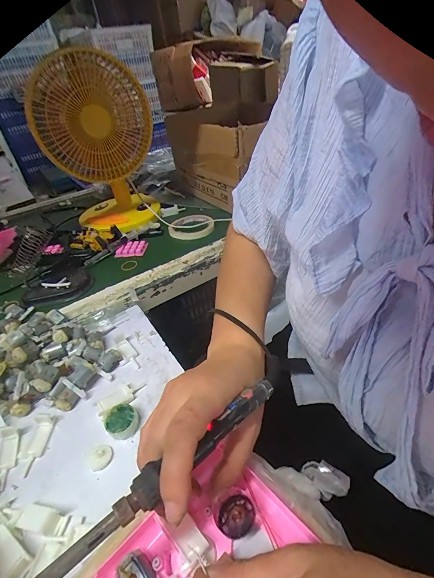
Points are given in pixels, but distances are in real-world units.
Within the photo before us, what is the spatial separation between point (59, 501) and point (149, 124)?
64.7 centimetres

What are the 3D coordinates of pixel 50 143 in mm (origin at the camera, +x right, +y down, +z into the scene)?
(-295, -259, 529)

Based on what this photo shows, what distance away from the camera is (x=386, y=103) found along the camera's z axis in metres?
0.184

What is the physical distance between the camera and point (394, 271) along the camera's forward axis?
18.8 centimetres

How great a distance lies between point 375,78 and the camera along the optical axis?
0.186 meters

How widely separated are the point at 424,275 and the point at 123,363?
1.110ft

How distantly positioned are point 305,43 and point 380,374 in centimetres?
25.5

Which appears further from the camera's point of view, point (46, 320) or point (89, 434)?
point (46, 320)

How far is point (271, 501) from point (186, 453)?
110mm

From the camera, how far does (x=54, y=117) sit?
0.557 metres

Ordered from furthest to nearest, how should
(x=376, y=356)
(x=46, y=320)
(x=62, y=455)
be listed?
(x=46, y=320) > (x=62, y=455) > (x=376, y=356)

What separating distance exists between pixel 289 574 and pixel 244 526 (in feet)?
0.175

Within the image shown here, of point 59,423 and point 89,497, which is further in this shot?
point 59,423

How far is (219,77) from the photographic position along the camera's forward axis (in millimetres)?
1243

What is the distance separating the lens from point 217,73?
124.1 cm

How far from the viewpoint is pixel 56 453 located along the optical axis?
30.8cm

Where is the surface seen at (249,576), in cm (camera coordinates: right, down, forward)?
(1.8, 16.3, 16.9)

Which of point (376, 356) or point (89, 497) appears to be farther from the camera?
point (89, 497)

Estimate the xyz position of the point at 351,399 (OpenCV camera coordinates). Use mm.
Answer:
(110, 90, 243)

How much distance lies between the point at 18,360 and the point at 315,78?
43.0cm

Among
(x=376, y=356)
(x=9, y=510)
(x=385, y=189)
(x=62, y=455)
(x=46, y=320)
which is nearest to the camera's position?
(x=385, y=189)

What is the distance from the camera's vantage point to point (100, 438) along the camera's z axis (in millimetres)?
316

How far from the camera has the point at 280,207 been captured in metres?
0.288
